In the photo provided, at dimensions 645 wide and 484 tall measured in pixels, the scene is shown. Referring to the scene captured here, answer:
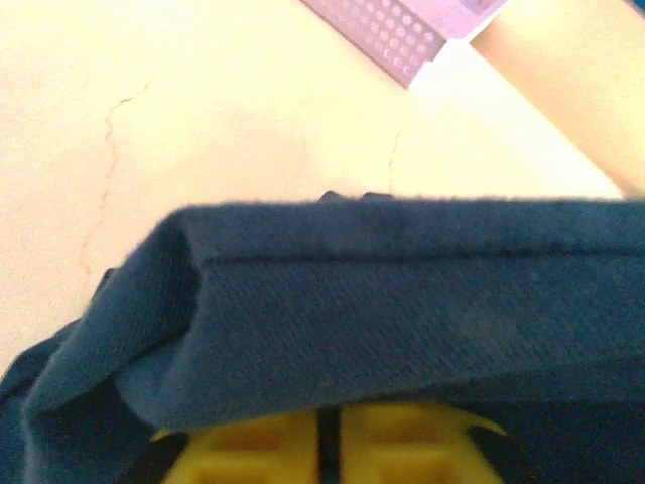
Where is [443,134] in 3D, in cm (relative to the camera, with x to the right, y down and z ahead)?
(13.9, -12.3, 45.5)

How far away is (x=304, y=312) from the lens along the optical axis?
0.050 meters

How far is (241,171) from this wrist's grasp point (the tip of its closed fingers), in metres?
0.286

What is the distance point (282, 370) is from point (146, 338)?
2.6 centimetres

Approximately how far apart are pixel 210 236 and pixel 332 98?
1.329ft

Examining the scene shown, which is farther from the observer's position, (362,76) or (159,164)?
(362,76)

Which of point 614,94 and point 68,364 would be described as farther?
point 614,94

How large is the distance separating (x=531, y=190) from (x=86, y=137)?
46.0cm

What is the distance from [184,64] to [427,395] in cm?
40.5

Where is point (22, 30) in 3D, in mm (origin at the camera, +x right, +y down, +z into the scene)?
(-264, -185, 345)

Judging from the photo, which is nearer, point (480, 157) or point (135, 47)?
point (135, 47)

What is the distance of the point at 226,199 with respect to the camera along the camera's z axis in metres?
0.336

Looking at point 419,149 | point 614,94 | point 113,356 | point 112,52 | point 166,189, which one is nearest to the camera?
point 113,356

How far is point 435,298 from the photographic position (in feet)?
0.165

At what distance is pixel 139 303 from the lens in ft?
0.199

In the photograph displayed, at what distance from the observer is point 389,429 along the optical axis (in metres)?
0.070

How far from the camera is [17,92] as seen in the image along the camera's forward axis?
31.9cm

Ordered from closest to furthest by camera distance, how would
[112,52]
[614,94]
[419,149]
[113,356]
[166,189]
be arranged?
[113,356], [166,189], [112,52], [419,149], [614,94]

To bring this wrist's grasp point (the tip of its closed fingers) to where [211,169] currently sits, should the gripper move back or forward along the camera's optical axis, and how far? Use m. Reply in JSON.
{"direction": "forward", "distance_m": 0.250}

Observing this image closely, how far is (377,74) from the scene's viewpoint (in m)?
0.464

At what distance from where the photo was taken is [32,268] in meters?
0.269

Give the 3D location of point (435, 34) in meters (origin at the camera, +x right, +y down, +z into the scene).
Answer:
(0.116, -0.213, 0.405)

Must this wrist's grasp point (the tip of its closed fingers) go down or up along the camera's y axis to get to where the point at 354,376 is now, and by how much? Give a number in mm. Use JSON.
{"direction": "up", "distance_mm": 18}

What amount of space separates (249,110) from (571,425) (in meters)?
0.369

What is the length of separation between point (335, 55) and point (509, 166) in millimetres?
242

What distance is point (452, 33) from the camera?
541 mm

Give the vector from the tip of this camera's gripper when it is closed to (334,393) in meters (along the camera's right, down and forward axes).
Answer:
(0.000, -0.015, -0.043)
